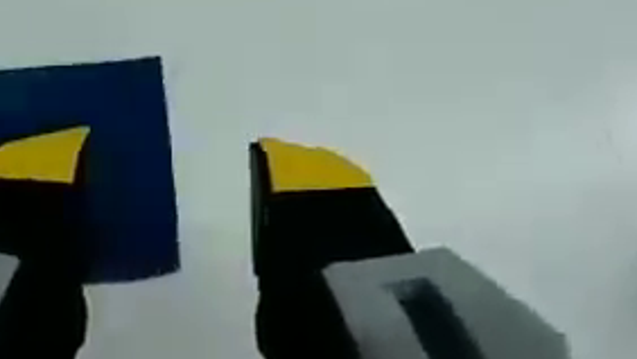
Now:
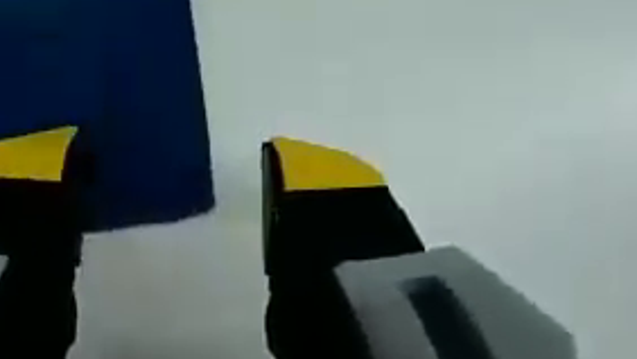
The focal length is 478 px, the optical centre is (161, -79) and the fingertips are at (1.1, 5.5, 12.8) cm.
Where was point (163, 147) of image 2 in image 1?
[141, 219]
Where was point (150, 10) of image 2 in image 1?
[132, 101]
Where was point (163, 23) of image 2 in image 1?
[143, 113]
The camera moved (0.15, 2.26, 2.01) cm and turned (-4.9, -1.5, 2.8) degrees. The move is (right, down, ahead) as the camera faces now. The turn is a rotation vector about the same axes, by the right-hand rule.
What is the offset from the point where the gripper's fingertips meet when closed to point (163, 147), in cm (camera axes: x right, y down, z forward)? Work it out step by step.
Same point in image 1: (141, 219)
Lens distortion: too large to triangulate
Estimated depth ≈ 12.8 cm
Right of the camera ≈ 0.1 cm
Down from the camera ≈ 6.6 cm
Offset = (right, down, depth) - fingertips = (0.1, 6.6, 12.8) - (1.1, 5.5, 12.8) = (-1.0, 1.1, 0.0) cm
Between the fingers? maybe
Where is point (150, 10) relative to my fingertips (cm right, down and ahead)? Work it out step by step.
Same point in image 1: (132, 101)
Lens distortion: too large to triangulate
Estimated depth ≈ 15.6 cm
Right of the camera = (x - centre x) * depth / focal length = (150 - 161) * 15.6 / 478 = -0.4 cm
Down from the camera = (y - centre y) * depth / focal length = (10 - (-79)) * 15.6 / 478 = 2.9 cm
Offset = (right, down, depth) - fingertips = (-0.4, 2.9, 15.6) - (1.1, 5.5, 12.8) = (-1.5, -2.6, 2.8) cm
Between the fingers? no
